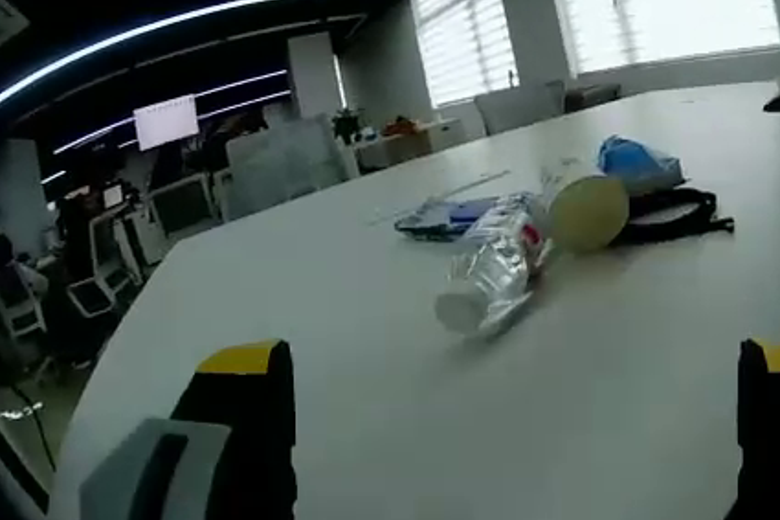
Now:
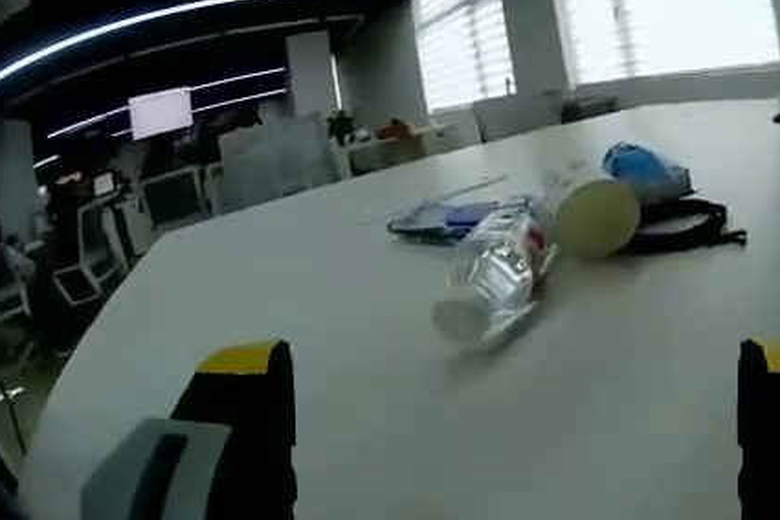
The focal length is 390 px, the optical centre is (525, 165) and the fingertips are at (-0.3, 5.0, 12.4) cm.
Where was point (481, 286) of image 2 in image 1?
[479, 279]
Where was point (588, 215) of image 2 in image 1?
[578, 210]
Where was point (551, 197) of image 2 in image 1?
[545, 193]
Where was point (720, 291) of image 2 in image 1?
[711, 279]
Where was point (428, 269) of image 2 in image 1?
[432, 265]
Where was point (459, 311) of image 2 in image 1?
[459, 304]
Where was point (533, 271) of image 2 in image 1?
[528, 263]
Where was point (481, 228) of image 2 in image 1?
[479, 225]
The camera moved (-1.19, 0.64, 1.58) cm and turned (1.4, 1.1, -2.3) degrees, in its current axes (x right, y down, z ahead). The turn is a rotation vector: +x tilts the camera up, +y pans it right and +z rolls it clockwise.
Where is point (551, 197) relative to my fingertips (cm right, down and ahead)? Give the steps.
Same point in image 1: (545, 193)
Lens distortion: small
With the camera's turn undone = (545, 193) rotated by (-1.4, -1.1, 2.3) degrees = (536, 203)
Parallax in x = 536 − 551 = -15 px
Pixels from centre = 536 − 525 = 11 px
Depth = (focal length × move right − pixels from centre × move ahead) ÷ parallax = (390 × (-1.19) − 11 × 1.58) ÷ (-15) = (-464.1 − 17.38) ÷ (-15) = -481.48 ÷ (-15) = 32.1 cm
Right of the camera = (x − centre x) × depth ÷ focal length = (551 − 525) × 32.1 ÷ 390 = 2.1 cm
Down from the camera = (y − centre y) × depth ÷ focal length = (197 − 165) × 32.1 ÷ 390 = 2.6 cm
From the fingertips = (right, down, depth) − fingertips = (2.1, 2.6, 32.1) − (-0.3, 5.0, 12.4) = (2.4, -2.4, 19.7) cm
Between the fingers? no
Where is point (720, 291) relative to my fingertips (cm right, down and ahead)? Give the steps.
Same point in image 1: (711, 279)
Lens distortion: too large to triangulate
Estimated depth ≈ 23.0 cm
Right of the camera ≈ 13.1 cm
Down from the camera ≈ 8.5 cm
From the fingertips = (right, down, depth) − fingertips = (13.1, 8.5, 23.0) − (-0.3, 5.0, 12.4) = (13.4, 3.5, 10.6) cm
Between the fingers? no
